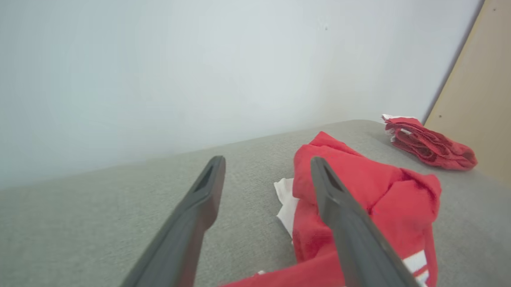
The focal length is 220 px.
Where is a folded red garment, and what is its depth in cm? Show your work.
Position in the image: (428, 140)
Endpoints: (419, 159), (434, 131)
Span in pixels = sqrt((434 - 419)^2 + (159 - 131)^2) = 32 px
True span ≈ 5.6 cm
Distance = focal length * true span / span in pixels = 220 * 5.6 / 32 = 38.5 cm
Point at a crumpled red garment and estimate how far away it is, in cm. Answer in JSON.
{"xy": [375, 187], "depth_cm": 16.0}
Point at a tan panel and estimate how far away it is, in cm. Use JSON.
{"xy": [499, 99], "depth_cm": 84.8}
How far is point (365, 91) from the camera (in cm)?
78.2
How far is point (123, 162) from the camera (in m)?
0.459
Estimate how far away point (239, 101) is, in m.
0.540
